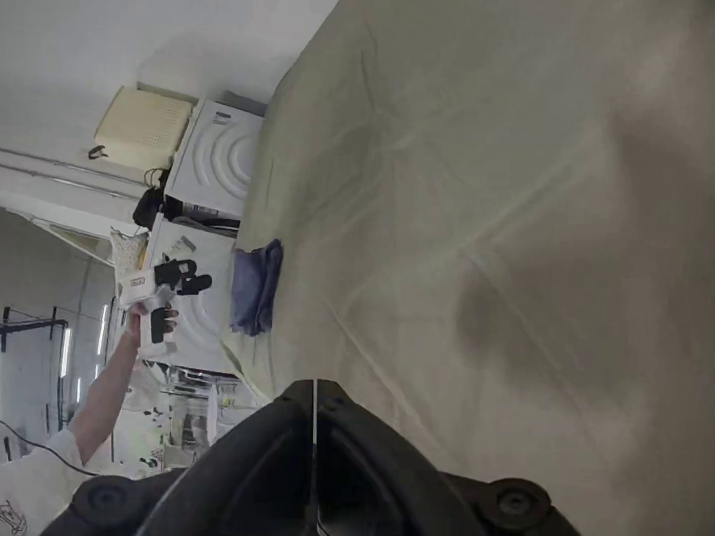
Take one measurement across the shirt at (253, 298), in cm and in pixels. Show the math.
Physical span ≈ 16.1 cm
Opposite edges: (250, 336), (259, 248)
Apparent span = √((259 - 250)² + (336 - 248)²) = 88 px
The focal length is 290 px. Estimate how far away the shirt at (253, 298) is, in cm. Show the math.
Depth = focal length × physical span / apparent span = 290 × 16.1 / 88 = 53.1 cm
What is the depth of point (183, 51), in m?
1.051
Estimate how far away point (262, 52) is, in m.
1.060
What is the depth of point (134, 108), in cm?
119.3
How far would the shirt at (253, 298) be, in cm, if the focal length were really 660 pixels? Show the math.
Depth = focal length × physical span / apparent span = 660 × 16.1 / 88 = 120.8 cm
